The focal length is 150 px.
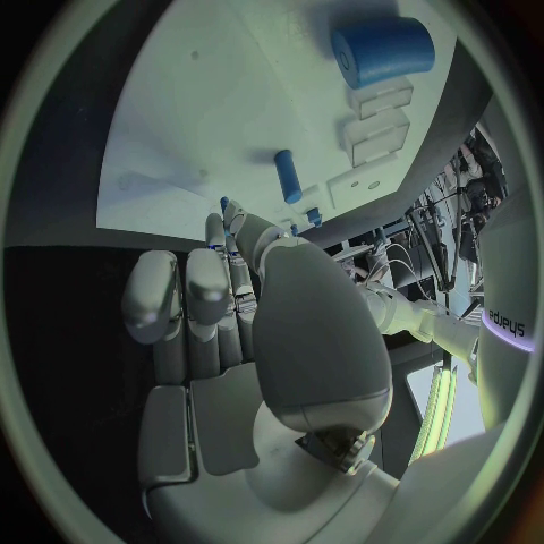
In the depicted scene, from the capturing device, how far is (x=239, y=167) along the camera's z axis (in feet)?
0.46

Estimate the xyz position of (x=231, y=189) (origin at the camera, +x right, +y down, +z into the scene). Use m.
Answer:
(-0.043, -0.079, 0.170)

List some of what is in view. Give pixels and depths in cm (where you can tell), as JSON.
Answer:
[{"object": "peg", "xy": [288, 175], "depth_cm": 11.7}, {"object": "large blue cylinder", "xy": [382, 50]}]

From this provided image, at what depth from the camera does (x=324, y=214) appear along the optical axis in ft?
1.00

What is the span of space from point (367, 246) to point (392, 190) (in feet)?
4.85

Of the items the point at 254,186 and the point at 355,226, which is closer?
the point at 254,186

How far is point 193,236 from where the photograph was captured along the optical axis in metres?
0.24

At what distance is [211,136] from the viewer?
0.326 feet

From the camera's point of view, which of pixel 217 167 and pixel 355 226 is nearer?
pixel 217 167

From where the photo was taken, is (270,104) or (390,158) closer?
(270,104)

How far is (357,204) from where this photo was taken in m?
0.29

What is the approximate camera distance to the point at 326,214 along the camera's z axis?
1.017ft

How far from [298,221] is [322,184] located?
117 millimetres

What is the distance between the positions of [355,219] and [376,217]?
4.87 inches

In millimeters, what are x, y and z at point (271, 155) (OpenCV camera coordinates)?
(4, -93, 136)

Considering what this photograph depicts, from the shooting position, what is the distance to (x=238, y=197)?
0.19m

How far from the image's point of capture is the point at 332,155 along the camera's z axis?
0.15m

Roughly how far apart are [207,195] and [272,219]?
13.5 centimetres
